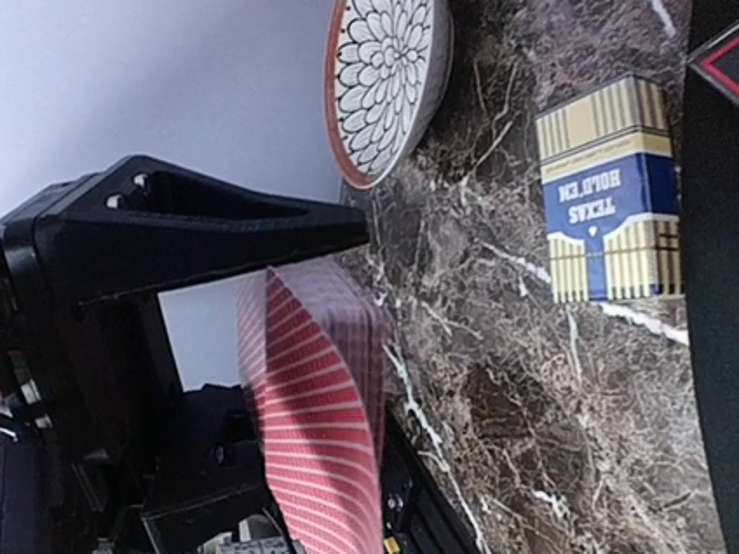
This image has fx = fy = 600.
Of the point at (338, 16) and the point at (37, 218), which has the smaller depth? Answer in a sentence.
Of the two, the point at (338, 16) and the point at (37, 218), the one nearest the camera is the point at (37, 218).
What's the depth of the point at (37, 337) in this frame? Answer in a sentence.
The camera is separated from the point at (37, 337) by 12.7 centimetres.
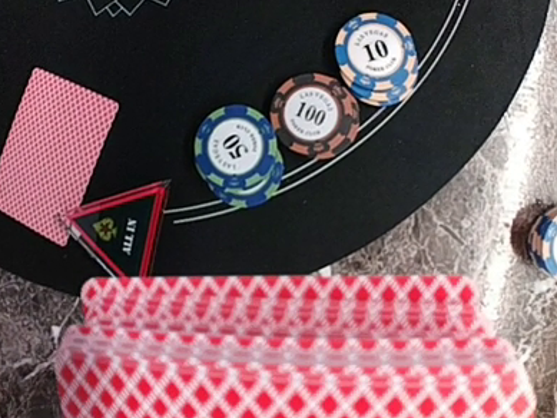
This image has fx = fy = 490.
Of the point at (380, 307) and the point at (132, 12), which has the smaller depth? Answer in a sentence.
Of the two, the point at (380, 307) and the point at (132, 12), the one nearest the camera is the point at (380, 307).
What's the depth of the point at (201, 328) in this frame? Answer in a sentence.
The camera is separated from the point at (201, 328) by 6.5 centimetres.
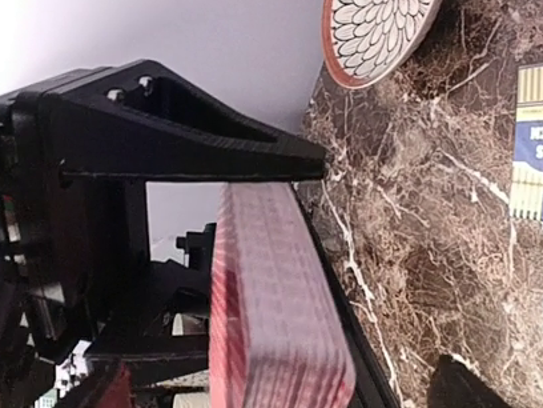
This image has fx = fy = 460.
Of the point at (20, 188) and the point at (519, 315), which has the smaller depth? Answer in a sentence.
Of the two, the point at (20, 188) and the point at (519, 315), the one nearest the camera is the point at (20, 188).
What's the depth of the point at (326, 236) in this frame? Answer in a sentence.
The camera is separated from the point at (326, 236) by 49.5 centimetres.
